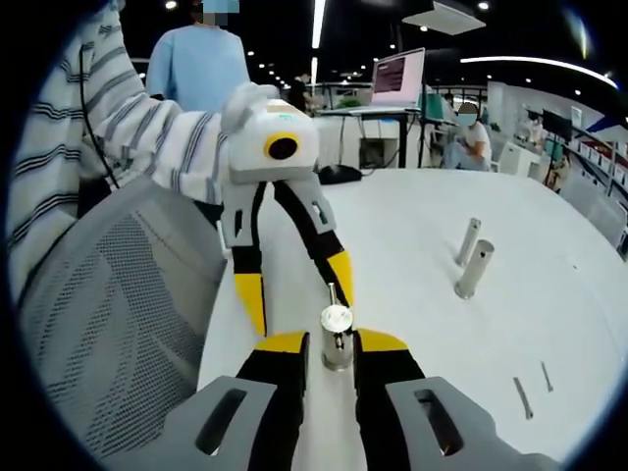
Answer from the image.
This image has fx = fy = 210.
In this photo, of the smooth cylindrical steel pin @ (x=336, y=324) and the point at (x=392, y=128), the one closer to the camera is the smooth cylindrical steel pin @ (x=336, y=324).
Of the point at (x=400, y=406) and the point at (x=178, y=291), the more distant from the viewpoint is the point at (x=178, y=291).
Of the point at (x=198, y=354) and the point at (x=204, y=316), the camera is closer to the point at (x=198, y=354).
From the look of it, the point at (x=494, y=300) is 16.9 centimeters from the camera.
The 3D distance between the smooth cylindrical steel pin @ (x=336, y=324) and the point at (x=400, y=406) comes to 6.8 centimeters.
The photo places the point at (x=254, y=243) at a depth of 15.5 centimeters.
